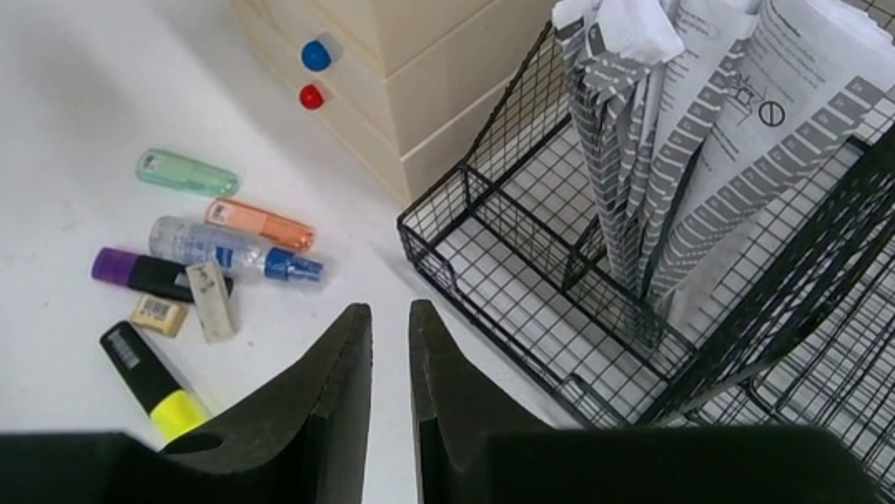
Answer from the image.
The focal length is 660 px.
The blue cap at column 283, row 266 is out of line with the gripper, and to fix that it must be moved in the image to the right.
Toward the blue cap at column 283, row 266, the yellow cap at column 175, row 416 must move in the image in this vertical direction: up.
The gripper is, relative to the yellow cap at column 175, row 416 in this image, on the right.
